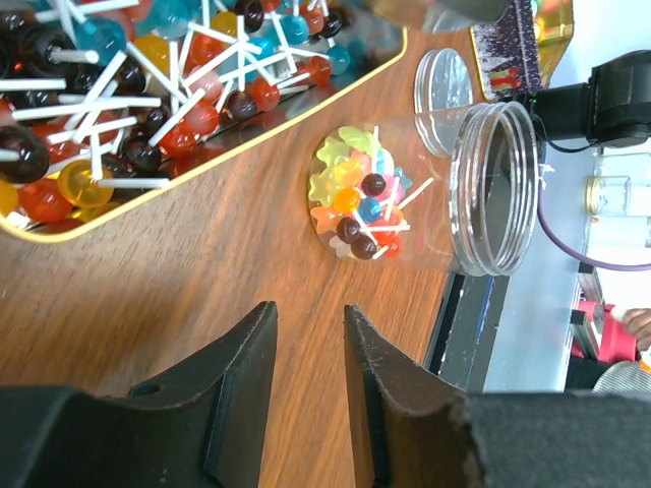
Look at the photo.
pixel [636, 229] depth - 810 mm
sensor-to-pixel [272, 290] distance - 209 mm
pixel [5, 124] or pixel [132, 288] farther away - pixel [132, 288]
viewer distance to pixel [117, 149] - 135 mm
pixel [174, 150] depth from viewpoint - 148 mm
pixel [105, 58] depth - 122 mm
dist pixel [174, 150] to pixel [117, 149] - 20 mm
